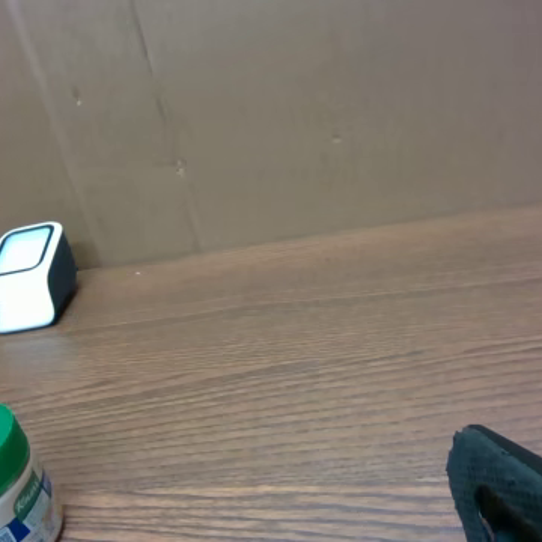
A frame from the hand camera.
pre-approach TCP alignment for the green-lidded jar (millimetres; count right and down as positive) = [-114, 156]
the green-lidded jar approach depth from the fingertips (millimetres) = 114
